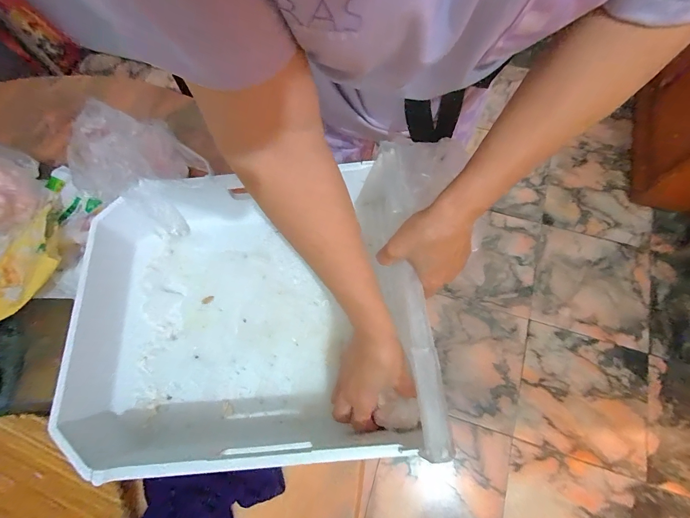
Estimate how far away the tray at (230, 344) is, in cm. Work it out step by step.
Opposite edges: (48, 421), (448, 421)
Actual size ≈ 52.9 cm
Size in the image = 448 − 48 = 400 px
Focal length ≈ 320 px
Depth = focal length × actual size ÷ size in the image = 320 × 52.9 ÷ 400 = 42.3 cm
